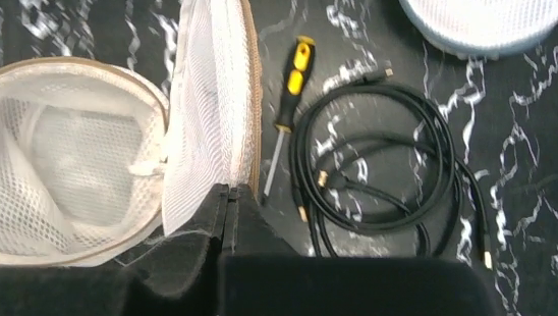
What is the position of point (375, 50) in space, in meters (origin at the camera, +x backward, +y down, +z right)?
(-0.416, -0.101, 0.090)

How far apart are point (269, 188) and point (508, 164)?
0.225 m

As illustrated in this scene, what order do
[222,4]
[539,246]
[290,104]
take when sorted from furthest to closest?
[539,246], [290,104], [222,4]

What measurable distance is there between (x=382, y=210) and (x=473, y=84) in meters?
0.146

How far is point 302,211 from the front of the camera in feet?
1.334

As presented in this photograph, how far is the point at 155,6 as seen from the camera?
1.337ft

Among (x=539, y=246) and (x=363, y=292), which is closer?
(x=363, y=292)

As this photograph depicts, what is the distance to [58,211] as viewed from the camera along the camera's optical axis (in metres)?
0.340

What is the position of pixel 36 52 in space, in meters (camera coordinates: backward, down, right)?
(-0.406, -0.101, -0.234)

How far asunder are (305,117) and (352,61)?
70 millimetres

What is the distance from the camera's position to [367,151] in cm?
41.7

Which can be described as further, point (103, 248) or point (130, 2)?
point (130, 2)

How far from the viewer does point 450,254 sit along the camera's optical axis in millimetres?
425

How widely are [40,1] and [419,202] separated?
1.338 feet

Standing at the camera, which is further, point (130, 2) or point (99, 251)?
point (130, 2)

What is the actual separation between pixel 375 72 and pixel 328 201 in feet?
0.415

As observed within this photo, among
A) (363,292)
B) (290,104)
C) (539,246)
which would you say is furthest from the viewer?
(539,246)

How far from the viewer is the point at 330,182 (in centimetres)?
41.2

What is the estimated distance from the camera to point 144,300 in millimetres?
41

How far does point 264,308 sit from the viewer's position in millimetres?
32

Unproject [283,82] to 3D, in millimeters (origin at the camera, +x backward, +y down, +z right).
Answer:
(-413, -71, 4)

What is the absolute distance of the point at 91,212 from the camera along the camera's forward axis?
0.357 meters

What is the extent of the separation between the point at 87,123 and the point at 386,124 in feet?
0.872
